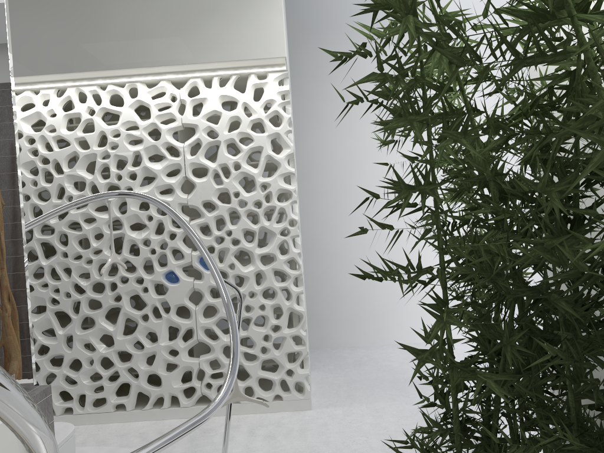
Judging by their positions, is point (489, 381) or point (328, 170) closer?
point (489, 381)

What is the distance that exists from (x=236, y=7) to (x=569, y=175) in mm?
3495

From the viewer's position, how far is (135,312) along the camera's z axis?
15.8 ft

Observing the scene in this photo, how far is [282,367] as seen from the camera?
481cm

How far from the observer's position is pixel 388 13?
158 cm

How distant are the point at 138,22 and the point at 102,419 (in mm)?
3543

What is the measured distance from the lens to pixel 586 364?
166 cm

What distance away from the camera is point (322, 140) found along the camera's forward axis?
7036 mm

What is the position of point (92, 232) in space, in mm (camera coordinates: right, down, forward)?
(-1931, 57, 4818)

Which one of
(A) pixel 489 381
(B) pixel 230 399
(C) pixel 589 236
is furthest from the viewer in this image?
(B) pixel 230 399

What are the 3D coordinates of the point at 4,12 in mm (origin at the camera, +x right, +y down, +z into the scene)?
(-1445, -1041, 2540)

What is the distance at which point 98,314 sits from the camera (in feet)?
15.8

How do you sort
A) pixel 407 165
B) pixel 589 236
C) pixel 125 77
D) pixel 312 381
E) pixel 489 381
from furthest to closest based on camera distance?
1. pixel 407 165
2. pixel 312 381
3. pixel 125 77
4. pixel 589 236
5. pixel 489 381

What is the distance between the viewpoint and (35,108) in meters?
4.82

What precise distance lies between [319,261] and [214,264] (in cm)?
352

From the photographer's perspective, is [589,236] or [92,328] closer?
[589,236]

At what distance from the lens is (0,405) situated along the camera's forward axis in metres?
0.85

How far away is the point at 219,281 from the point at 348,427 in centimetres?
179

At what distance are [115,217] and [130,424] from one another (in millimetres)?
1885

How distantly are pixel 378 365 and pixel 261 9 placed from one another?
158 inches

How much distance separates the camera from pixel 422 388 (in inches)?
204

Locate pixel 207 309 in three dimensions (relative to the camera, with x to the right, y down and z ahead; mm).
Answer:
(-987, 869, 5486)

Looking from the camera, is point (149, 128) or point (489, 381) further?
point (149, 128)
